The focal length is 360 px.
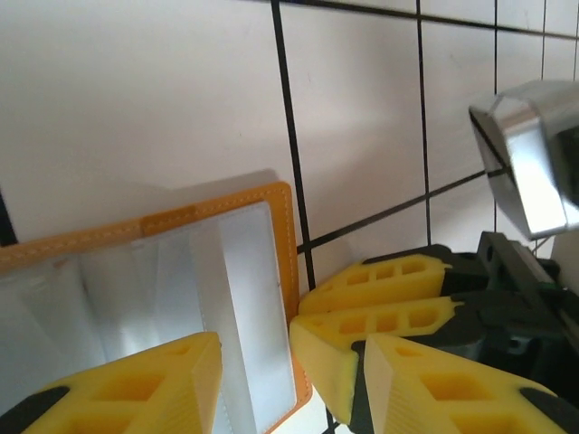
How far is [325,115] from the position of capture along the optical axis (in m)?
0.156

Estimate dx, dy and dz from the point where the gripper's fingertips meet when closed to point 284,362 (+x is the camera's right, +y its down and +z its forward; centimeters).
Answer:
(-0.3, 2.4, 5.2)

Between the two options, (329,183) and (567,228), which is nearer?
(567,228)

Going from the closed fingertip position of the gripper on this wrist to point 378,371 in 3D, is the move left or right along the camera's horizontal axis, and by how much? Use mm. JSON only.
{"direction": "right", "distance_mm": 20}

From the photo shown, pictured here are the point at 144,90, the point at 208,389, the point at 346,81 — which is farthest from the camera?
the point at 346,81

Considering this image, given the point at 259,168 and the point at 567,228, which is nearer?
the point at 567,228

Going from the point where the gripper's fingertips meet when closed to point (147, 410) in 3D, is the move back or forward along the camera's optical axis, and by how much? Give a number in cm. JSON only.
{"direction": "back", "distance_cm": 3.5}

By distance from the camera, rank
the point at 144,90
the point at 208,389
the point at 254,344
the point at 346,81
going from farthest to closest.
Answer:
the point at 346,81 > the point at 254,344 > the point at 144,90 > the point at 208,389

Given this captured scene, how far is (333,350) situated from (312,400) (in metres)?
0.067

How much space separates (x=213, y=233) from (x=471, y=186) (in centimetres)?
20.6

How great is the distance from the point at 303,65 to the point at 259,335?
4.29 inches

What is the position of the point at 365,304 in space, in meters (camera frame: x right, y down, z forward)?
(0.032, 0.035, 0.147)

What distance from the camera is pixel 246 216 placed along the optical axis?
0.131 meters

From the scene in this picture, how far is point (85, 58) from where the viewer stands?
98mm

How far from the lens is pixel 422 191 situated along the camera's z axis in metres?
0.213

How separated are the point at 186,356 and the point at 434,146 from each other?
192mm

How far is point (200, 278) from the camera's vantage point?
4.64 inches

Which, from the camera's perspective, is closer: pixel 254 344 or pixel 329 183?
pixel 254 344

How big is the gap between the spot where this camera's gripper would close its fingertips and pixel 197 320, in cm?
3.9

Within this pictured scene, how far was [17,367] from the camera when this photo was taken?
86 millimetres

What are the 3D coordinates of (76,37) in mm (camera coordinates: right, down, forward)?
(-57, -49, 96)

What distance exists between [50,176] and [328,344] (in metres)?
0.098

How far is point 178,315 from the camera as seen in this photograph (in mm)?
113

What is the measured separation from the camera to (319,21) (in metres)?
0.148

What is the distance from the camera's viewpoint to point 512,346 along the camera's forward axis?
0.102m

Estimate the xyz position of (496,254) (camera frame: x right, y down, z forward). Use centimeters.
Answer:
(8.3, 1.4, 14.2)

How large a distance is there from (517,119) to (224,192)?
92mm
